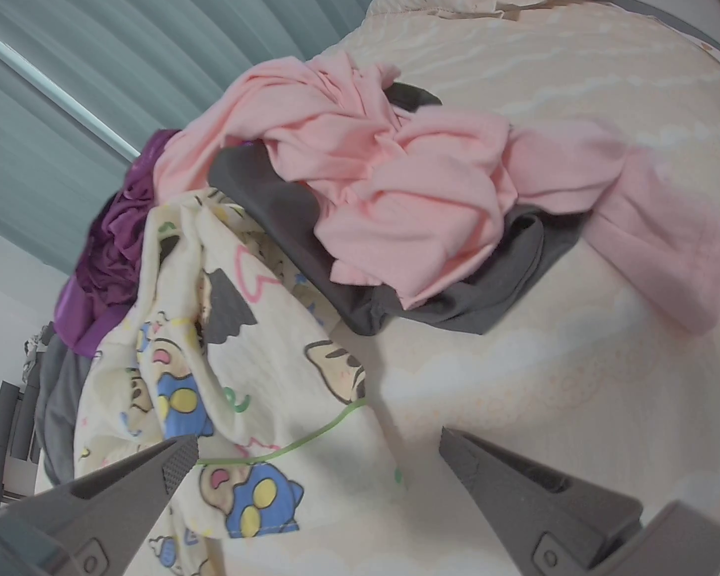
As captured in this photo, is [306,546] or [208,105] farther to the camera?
[208,105]

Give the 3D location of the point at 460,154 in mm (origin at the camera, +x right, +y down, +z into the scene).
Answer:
(41, -52, 95)

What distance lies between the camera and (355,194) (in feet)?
0.362

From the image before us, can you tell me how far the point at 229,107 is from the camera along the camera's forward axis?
0.142 meters

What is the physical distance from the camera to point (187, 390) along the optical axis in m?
0.095

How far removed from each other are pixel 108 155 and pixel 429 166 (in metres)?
1.825

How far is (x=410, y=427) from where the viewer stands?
94mm

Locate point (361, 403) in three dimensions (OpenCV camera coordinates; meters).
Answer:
(0.002, 0.044, 0.094)

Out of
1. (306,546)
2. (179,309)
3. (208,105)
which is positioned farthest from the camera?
(208,105)

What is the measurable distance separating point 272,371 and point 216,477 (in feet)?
0.196

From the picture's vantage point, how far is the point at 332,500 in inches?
3.40

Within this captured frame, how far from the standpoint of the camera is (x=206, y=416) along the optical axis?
95mm

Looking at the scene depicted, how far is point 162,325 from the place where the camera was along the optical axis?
4.12 inches

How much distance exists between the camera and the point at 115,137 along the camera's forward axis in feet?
2.889

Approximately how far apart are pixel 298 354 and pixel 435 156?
0.095 metres

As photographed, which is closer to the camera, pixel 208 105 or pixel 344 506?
pixel 344 506

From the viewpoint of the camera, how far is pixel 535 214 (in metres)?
0.093

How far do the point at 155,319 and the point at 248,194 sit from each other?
0.082 m

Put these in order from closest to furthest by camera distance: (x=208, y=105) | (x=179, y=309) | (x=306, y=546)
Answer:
(x=306, y=546) → (x=179, y=309) → (x=208, y=105)

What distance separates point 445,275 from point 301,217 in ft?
0.218

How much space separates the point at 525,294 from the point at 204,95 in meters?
1.518

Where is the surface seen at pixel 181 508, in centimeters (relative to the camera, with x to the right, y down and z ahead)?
(-8.2, 10.7, 7.8)

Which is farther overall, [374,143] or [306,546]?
[374,143]
